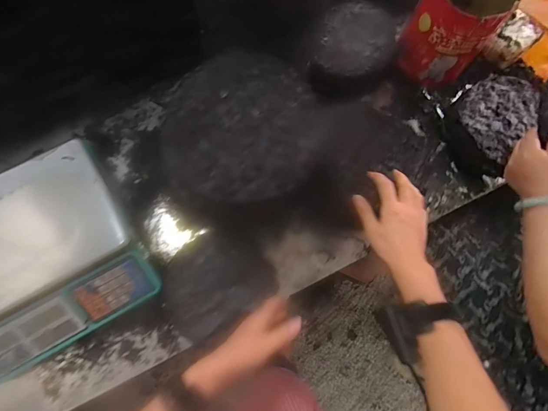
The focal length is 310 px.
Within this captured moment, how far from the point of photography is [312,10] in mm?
430

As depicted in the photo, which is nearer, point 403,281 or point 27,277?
point 403,281

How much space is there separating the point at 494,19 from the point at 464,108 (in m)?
0.155

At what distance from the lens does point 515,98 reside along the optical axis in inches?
26.56

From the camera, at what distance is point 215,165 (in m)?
0.379

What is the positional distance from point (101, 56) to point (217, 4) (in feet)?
1.125

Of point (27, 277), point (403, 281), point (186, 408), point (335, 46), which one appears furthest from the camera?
point (335, 46)

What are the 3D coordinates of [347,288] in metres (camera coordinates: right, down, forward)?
(0.284, 0.329, 1.266)

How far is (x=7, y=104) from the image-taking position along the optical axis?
57.8 cm

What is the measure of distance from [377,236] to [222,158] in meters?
0.228

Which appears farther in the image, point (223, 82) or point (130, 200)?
point (130, 200)

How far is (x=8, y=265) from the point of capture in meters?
0.485

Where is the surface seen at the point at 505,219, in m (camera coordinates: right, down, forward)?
(0.532, 0.033, 0.767)

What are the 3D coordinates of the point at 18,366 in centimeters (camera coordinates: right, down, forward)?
(-43.2, 27.2, 49.9)

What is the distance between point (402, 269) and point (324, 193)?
264mm

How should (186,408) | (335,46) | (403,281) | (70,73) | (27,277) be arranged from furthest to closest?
1. (335,46)
2. (70,73)
3. (27,277)
4. (403,281)
5. (186,408)

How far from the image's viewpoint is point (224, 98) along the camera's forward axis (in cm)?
40.1

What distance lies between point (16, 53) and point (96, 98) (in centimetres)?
14.9

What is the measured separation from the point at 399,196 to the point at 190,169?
0.946ft

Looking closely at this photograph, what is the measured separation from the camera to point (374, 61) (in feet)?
2.172

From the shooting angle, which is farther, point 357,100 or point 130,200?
point 357,100

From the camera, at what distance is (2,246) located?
0.487m

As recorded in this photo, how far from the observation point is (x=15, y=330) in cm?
48.2
